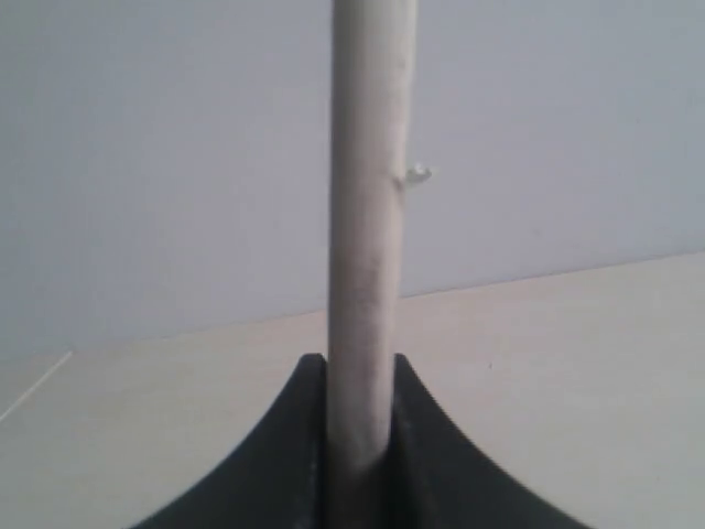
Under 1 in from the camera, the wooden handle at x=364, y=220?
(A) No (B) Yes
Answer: A
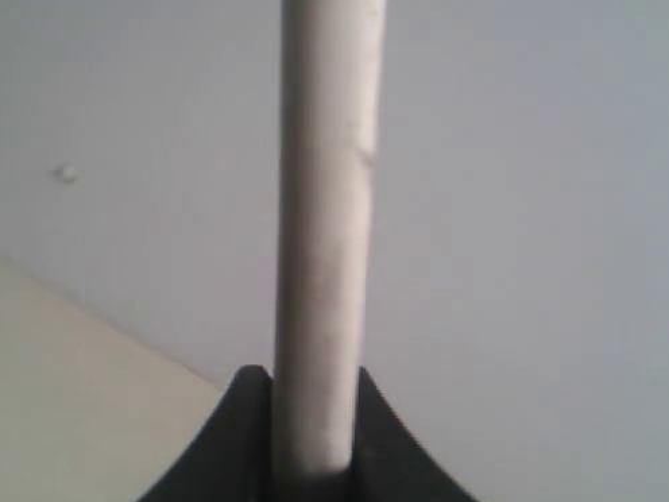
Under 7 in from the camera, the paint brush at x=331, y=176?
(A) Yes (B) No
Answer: A
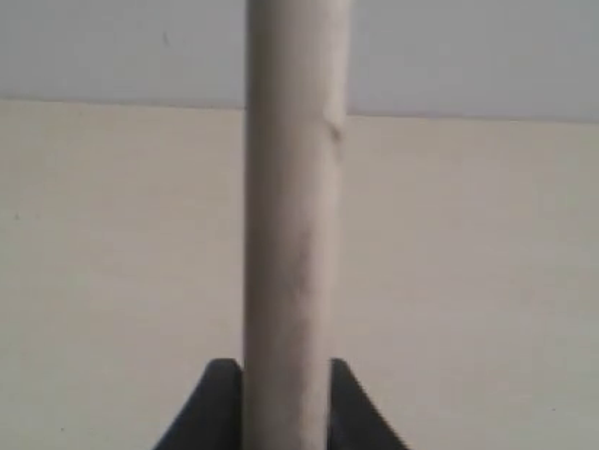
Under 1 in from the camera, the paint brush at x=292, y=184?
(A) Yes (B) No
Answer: B
